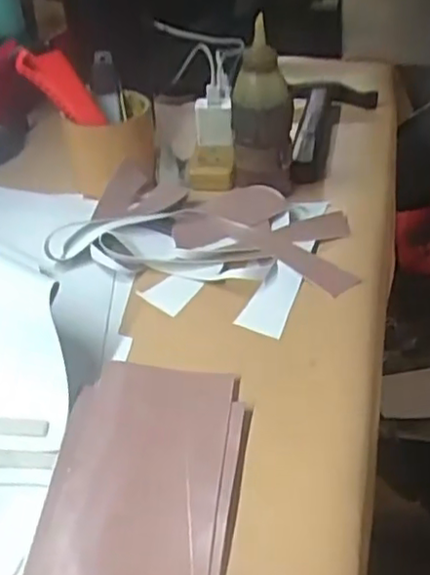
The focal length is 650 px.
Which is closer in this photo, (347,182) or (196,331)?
(196,331)

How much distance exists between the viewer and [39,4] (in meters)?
0.770

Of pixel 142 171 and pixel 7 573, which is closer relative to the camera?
pixel 7 573

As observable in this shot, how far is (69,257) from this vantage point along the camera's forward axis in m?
0.524

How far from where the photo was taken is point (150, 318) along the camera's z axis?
0.479 m

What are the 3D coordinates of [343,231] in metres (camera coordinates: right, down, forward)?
(0.109, -0.047, 0.549)

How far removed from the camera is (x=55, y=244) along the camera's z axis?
1.743 feet

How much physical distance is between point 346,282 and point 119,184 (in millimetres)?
243

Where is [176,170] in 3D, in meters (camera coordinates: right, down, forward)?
(-0.035, -0.107, 0.613)

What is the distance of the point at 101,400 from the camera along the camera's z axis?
0.414m

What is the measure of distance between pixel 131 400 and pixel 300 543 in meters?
0.140

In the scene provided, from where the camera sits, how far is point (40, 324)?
0.426m

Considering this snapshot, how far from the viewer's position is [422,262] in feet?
2.719

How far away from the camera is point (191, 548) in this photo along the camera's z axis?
1.098 feet

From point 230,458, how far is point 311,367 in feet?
0.312

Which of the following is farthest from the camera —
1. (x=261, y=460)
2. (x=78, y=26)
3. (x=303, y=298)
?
(x=78, y=26)

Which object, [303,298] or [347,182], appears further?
[347,182]

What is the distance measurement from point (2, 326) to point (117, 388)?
93 millimetres

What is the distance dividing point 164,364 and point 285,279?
118 millimetres

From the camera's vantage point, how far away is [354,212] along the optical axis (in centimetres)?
57.5

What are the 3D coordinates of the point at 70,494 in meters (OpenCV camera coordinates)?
(-0.081, 0.116, 0.364)

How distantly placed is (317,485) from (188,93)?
0.516 metres

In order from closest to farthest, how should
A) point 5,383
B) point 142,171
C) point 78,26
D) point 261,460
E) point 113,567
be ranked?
1. point 113,567
2. point 261,460
3. point 5,383
4. point 142,171
5. point 78,26
